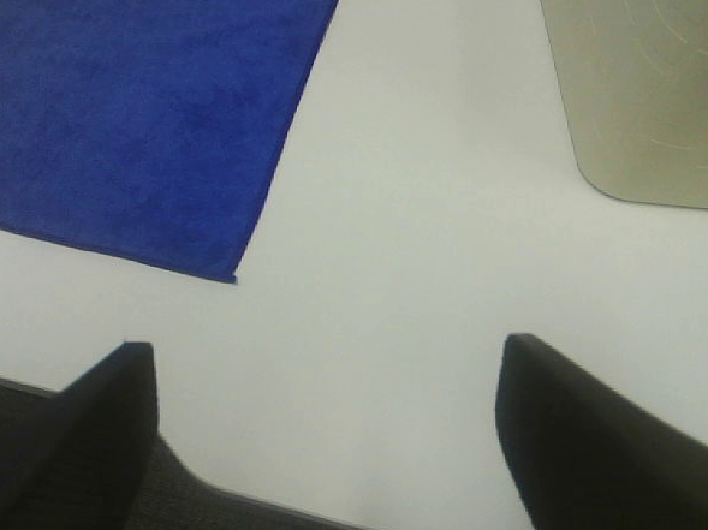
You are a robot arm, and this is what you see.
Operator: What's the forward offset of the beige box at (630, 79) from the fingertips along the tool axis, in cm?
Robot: 25.7 centimetres
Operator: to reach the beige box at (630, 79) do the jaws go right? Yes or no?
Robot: yes
